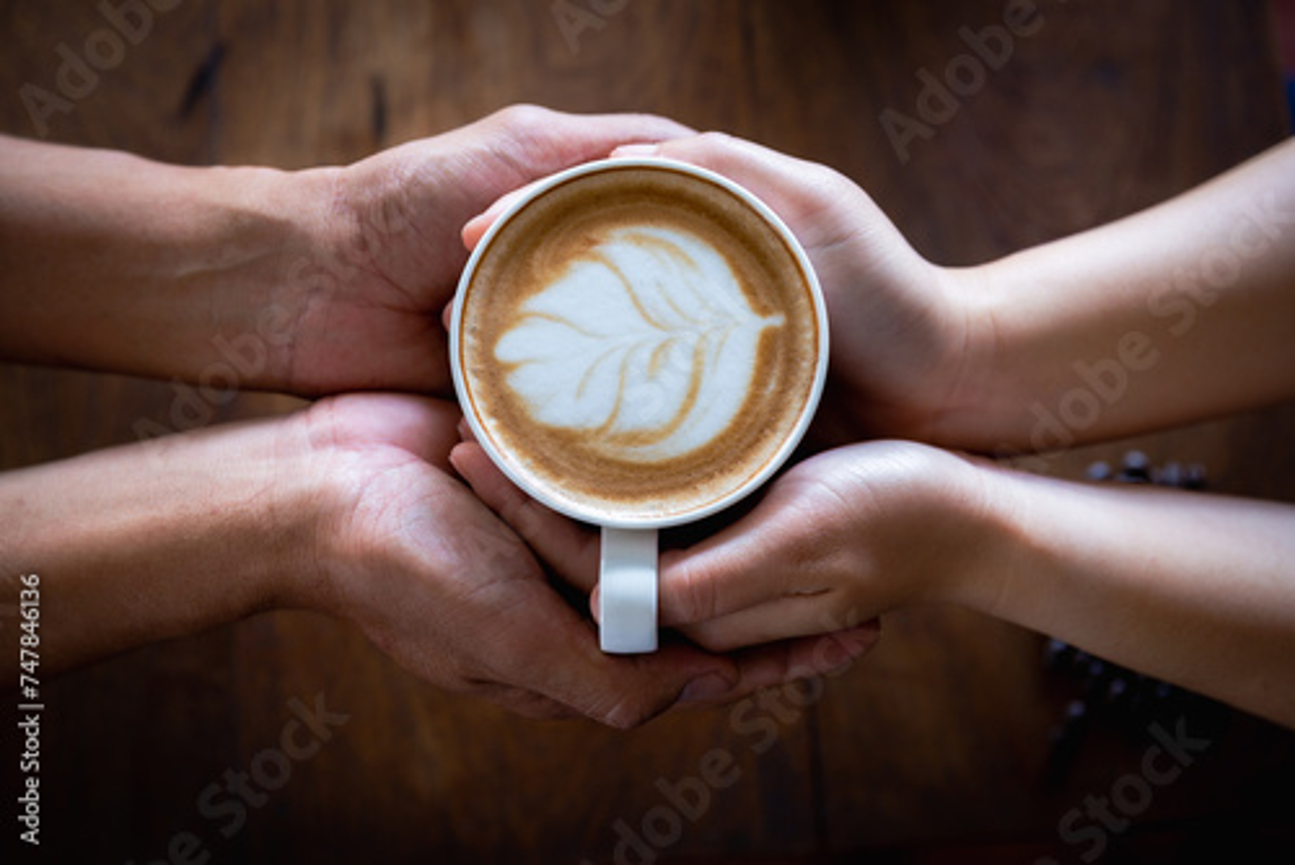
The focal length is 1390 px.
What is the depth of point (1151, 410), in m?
0.407
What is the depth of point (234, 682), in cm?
44.9
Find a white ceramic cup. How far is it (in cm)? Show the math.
Pixel: (633, 532)
Edge pixels: (617, 651), (653, 159)
Span in the image = √((653 - 617)² + (651 - 159)²) = 493 px
Physical span ≈ 12.5 cm
Depth = focal length × physical span / span in the image = 1390 × 12.5 / 493 = 35.2 cm
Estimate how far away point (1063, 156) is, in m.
0.461
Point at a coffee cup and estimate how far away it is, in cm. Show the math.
Pixel: (638, 356)
Edge pixels: (628, 651), (648, 159)
Span in the image = √((648 - 628)² + (651 - 159)²) = 492 px
Physical span ≈ 12.9 cm
Depth = focal length × physical span / span in the image = 1390 × 12.9 / 492 = 36.4 cm
